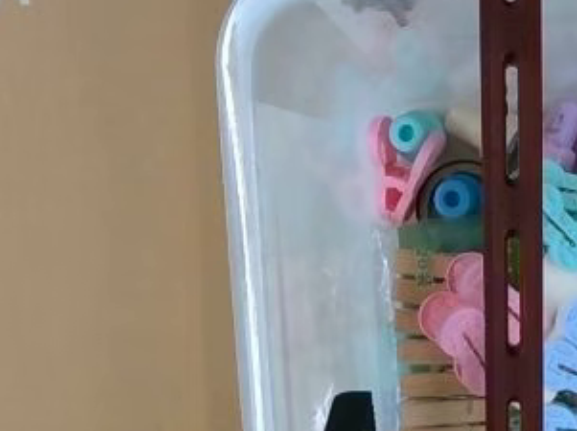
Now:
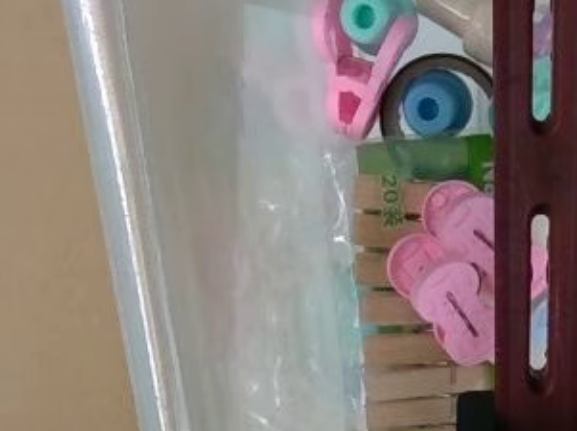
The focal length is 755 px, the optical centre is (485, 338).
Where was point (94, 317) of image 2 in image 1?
[110, 380]
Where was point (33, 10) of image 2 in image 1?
[40, 99]
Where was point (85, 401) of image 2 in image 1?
out of view
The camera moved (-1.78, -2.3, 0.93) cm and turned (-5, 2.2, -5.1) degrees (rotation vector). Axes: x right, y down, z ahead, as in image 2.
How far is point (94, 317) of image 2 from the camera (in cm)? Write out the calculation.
In image 1: (110, 380)
Lens distortion: small
With the camera's turn undone = (110, 380) rotated by (5, -2.2, 5.1) degrees = (73, 279)
Disparity in y = 279 − 317 = -38 px
Pixels from centre = 279 − 338 = -59 px
Depth = (focal length × move down − pixels from centre × move ahead) / disparity = (755 × (-2.3) − (-59) × 0.93) / (-38) = (-1736.5 − (-54.87)) / (-38) = -1681.63 / (-38) = 44.3 cm
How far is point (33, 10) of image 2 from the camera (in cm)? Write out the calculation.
In image 1: (40, 99)
Lens distortion: too large to triangulate
Depth ≈ 40.8 cm
